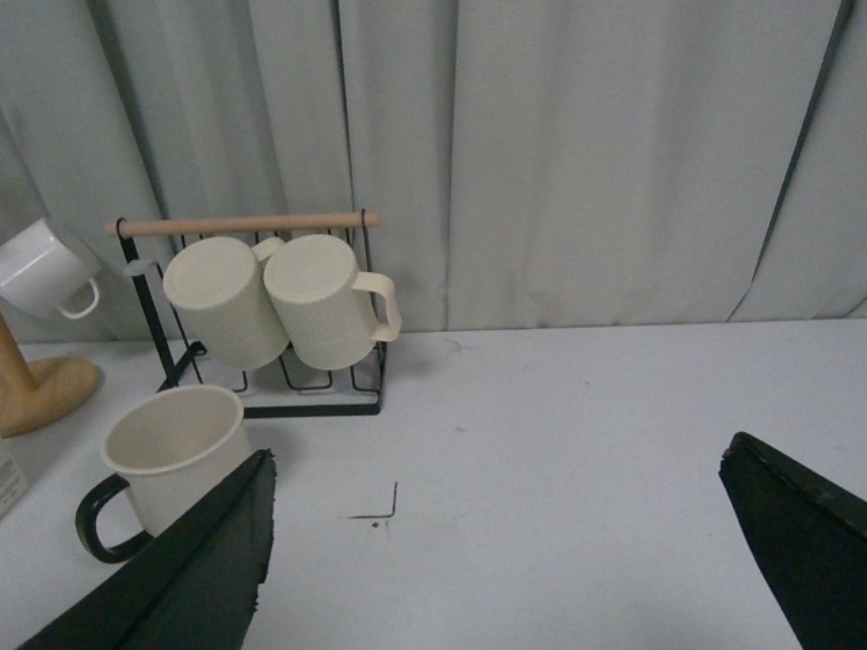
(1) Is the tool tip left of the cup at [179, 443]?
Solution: No
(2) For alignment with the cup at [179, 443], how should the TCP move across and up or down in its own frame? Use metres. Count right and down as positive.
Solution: (-0.210, 0.218)
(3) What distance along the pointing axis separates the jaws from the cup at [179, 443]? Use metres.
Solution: 0.245
